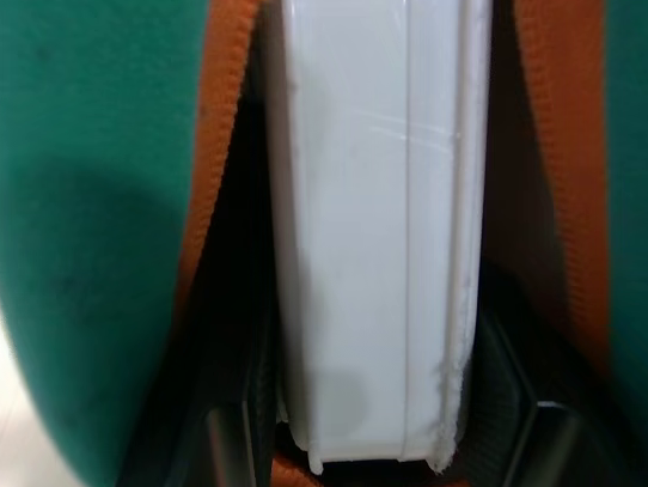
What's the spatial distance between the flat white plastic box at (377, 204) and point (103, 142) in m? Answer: 0.033m
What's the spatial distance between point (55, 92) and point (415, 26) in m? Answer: 0.041m
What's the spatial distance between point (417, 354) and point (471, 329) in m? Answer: 0.008m
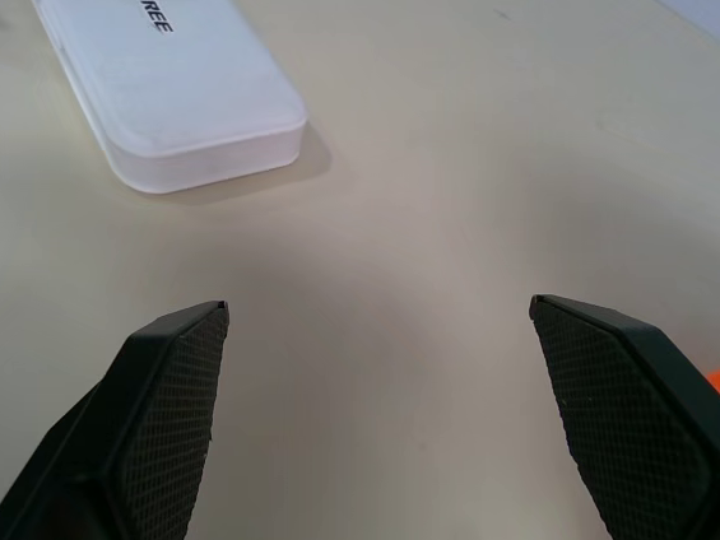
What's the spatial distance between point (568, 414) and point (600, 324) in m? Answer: 0.019m
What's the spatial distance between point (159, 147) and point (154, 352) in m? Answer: 0.121m
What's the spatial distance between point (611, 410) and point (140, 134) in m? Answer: 0.161m
